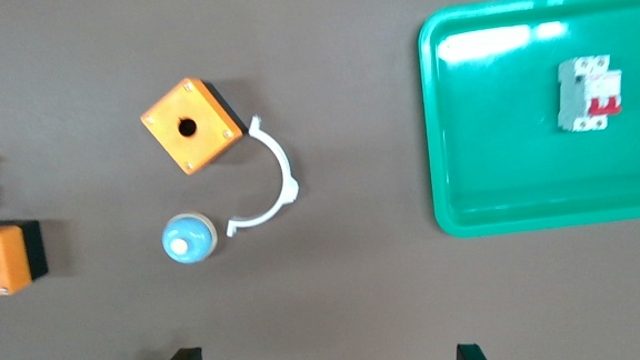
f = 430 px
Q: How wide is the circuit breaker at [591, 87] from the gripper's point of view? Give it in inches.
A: ~2.5 in
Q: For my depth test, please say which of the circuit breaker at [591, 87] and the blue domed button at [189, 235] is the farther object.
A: the blue domed button
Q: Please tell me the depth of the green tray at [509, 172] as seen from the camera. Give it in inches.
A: ~20.8 in
